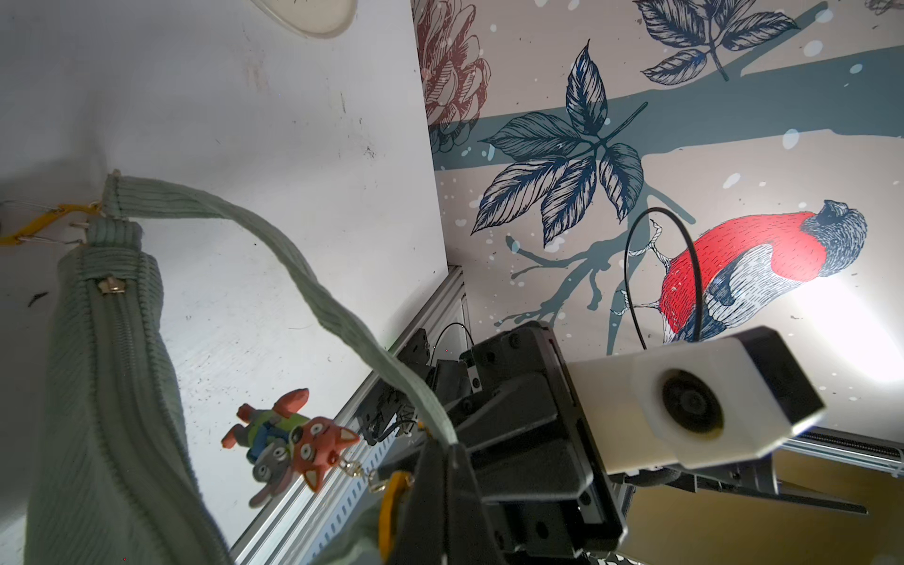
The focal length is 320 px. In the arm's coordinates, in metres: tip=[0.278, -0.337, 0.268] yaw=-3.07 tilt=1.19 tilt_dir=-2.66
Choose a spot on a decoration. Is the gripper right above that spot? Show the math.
Decoration: at (288, 439)
Going straight down, the gripper lands at: (74, 347)
Error right in the picture ≈ 0.007 m
Error up in the picture ≈ -0.018 m
Picture right, in the arm's axes = (cos(yaw), sin(yaw)) = (cos(-3.07), sin(-3.07)) = (-0.997, -0.072)
Picture up, in the arm's axes = (-sin(yaw), cos(yaw)) = (0.072, -0.997)
Move = error right × picture right + error up × picture up = 0.007 × (-0.997, -0.072) + (-0.018) × (0.072, -0.997) = (-0.008, 0.017) m
New position = tip + move = (0.278, -0.337) + (-0.008, 0.017) = (0.270, -0.320) m
Length of the move = √((-0.008)² + 0.017²) = 0.019 m
Lined up (within 0.02 m)? 0.019 < 0.02, so yes
